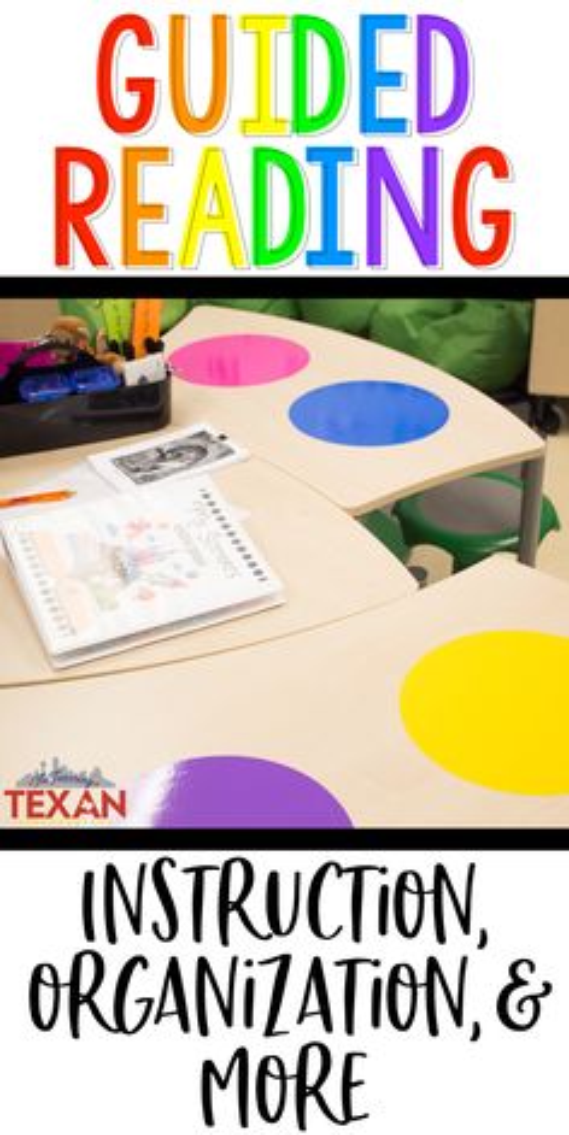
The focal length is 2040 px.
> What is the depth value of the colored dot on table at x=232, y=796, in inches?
104.9 in.
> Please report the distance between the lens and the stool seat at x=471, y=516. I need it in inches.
148.3 in.
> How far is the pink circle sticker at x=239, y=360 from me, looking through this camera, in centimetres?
364.5 cm.
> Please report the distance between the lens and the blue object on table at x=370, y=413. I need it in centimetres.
344.5 cm.
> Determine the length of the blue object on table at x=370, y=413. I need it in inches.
10.4 in.
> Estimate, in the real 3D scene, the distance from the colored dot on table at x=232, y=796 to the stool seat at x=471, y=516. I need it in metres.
1.241 m.
